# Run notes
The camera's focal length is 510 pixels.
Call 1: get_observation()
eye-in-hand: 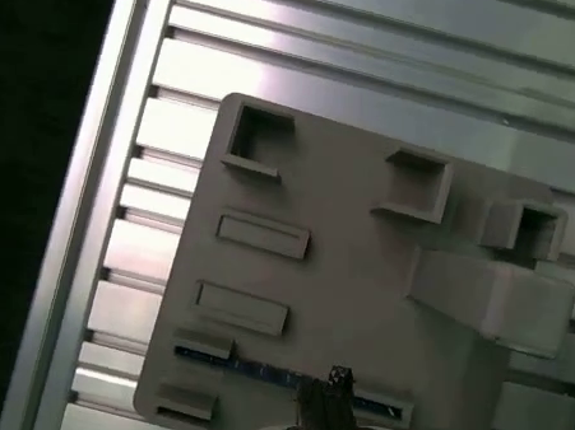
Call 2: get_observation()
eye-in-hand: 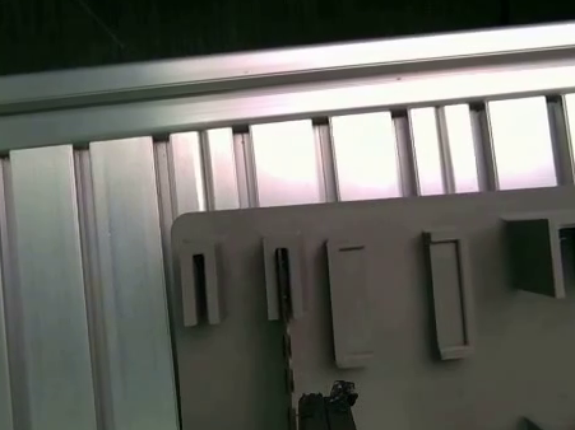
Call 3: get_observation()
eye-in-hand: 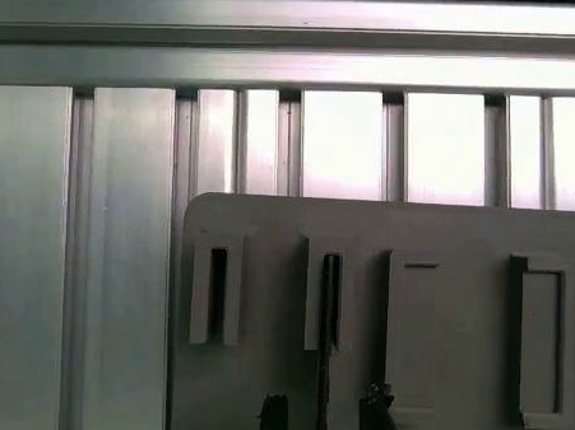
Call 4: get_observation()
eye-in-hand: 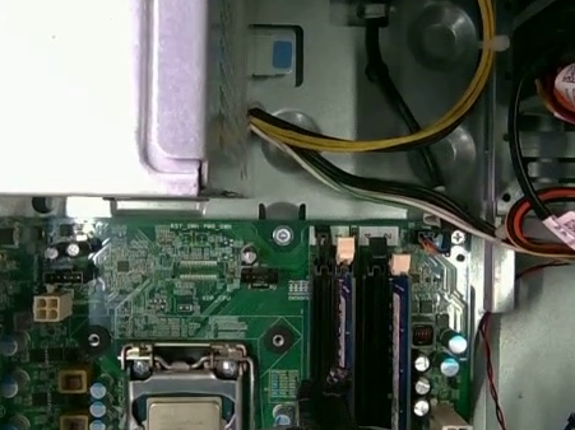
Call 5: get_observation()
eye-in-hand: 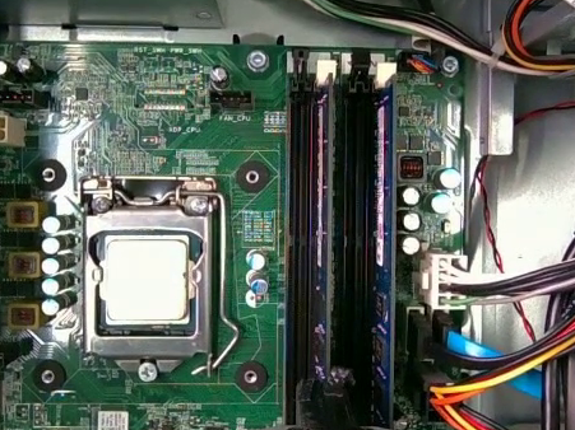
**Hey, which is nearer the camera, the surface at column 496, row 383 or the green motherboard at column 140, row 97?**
The surface at column 496, row 383.

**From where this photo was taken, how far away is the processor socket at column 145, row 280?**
Approx. 184mm.

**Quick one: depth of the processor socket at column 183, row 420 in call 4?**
Approx. 205mm.

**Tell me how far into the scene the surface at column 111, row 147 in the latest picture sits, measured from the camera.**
Approx. 188mm.

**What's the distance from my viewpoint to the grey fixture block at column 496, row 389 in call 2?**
Approx. 240mm.

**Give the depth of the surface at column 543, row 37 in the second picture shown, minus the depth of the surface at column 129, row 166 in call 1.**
-69mm.

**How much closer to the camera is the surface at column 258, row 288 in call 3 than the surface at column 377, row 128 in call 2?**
66mm.

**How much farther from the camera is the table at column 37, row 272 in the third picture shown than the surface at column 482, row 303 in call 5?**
27mm.

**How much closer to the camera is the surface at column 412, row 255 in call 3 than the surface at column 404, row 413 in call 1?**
114mm.

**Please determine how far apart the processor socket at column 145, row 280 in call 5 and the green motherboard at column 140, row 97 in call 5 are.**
Approx. 68mm.

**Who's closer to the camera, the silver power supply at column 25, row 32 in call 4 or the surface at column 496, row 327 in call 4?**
The silver power supply at column 25, row 32 in call 4.

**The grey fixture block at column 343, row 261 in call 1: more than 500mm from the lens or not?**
No.

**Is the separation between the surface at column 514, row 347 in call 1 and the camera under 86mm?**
No.

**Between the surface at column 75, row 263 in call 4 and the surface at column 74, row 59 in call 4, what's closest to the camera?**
The surface at column 74, row 59 in call 4.

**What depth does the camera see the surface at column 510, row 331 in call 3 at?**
Approx. 181mm.

